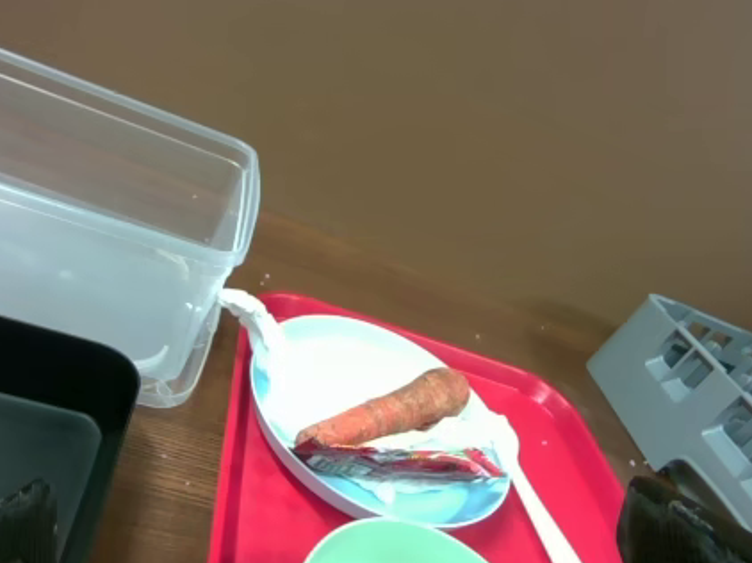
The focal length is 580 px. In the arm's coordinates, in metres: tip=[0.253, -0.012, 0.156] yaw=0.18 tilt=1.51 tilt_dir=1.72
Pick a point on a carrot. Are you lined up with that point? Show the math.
Carrot: at (432, 398)
Spot straight below the gripper: below the image
Offset right in the image ≈ 0.120 m
Offset up in the image ≈ 0.228 m
Image right, in the arm's axes = (cos(yaw), sin(yaw)) = (cos(0.18), sin(0.18)) = (0.984, 0.179)
Image up, in the arm's axes = (-sin(yaw), cos(yaw)) = (-0.179, 0.984)
Move = offset right · image right + offset up · image up = 0.120 · (0.984, 0.179) + 0.228 · (-0.179, 0.984) = (0.077, 0.246) m
Target = tip + move = (0.253, -0.012) + (0.077, 0.246) = (0.330, 0.234) m
Distance to move = √(0.077² + 0.246²) = 0.258 m
Lined up (within 0.02 m)? 0.258 ≥ 0.02, so no
